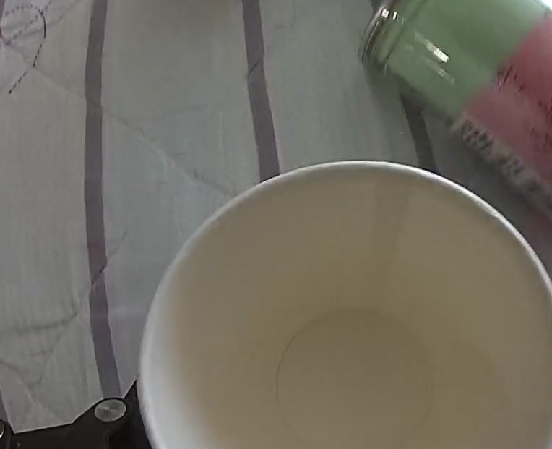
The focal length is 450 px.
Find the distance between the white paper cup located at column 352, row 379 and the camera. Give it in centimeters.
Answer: Looks like 9.9 cm.
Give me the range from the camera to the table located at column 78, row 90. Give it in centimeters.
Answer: Estimated at 16.8 cm.
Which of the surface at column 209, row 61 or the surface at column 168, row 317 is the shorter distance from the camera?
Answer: the surface at column 168, row 317
